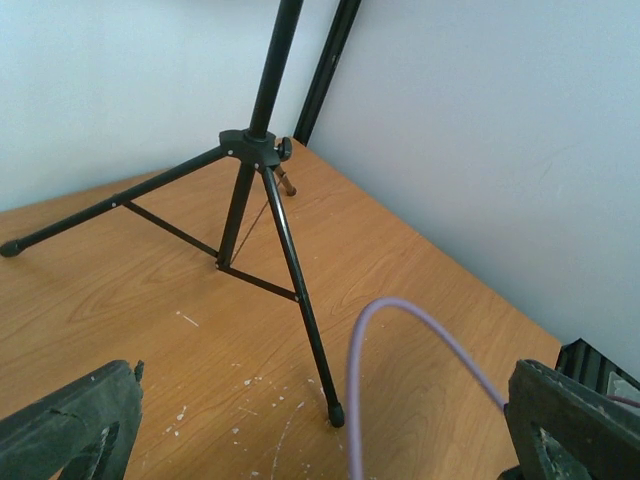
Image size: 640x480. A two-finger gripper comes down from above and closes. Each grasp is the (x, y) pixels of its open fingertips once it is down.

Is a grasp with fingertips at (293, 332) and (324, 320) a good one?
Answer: Yes

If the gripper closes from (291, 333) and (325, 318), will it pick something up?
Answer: Yes

